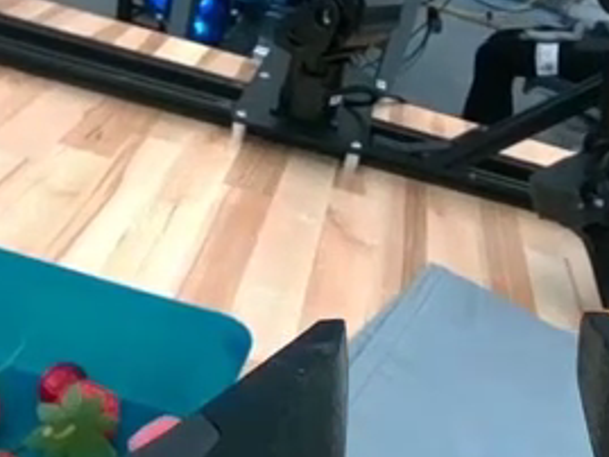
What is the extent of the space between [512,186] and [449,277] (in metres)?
0.182

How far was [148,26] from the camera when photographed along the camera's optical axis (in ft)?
8.112

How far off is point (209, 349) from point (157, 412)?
51 millimetres

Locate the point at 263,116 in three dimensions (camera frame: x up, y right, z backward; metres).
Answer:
(0.104, -0.036, -0.687)

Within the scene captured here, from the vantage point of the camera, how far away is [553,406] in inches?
18.28

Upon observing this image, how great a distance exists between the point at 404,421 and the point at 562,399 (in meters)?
0.121

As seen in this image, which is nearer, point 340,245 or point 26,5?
point 340,245

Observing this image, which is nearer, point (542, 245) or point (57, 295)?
point (57, 295)

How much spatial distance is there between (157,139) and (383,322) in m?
0.273

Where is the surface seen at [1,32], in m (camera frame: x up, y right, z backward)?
(0.187, -0.286, -0.733)

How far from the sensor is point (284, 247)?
0.555 meters

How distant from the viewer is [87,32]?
2.619 feet

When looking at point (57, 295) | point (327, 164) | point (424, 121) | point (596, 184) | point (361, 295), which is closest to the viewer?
point (57, 295)

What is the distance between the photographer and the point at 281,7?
304.4cm

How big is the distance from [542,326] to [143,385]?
11.70 inches

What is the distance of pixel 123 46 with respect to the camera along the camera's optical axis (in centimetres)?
79.8

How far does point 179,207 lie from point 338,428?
19.05 inches

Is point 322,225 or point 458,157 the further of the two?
point 458,157

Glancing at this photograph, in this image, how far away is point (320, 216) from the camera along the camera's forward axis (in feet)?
1.986

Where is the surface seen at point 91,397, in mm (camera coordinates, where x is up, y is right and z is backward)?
(-79, -98, -357)

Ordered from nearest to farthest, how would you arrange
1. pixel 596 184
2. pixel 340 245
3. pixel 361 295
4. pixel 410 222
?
pixel 596 184, pixel 361 295, pixel 340 245, pixel 410 222

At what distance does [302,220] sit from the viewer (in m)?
0.592

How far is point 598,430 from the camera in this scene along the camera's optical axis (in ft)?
0.308
